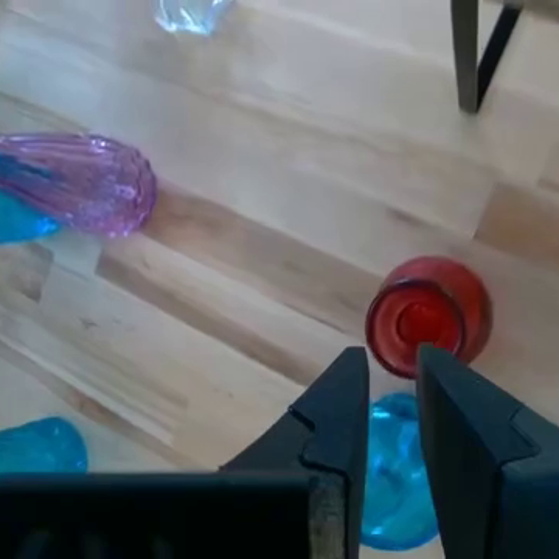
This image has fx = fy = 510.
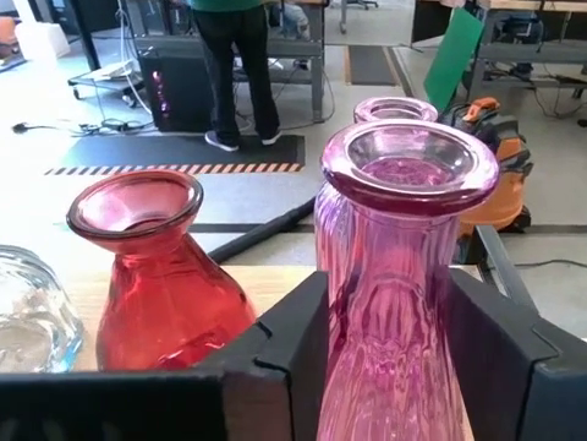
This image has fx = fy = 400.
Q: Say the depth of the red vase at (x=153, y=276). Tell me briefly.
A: Maybe 5.5 inches.
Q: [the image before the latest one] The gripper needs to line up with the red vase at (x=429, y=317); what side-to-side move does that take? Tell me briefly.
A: 1.0 inches right.
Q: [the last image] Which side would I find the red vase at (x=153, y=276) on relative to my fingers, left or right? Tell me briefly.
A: Left for the red vase at (x=153, y=276).
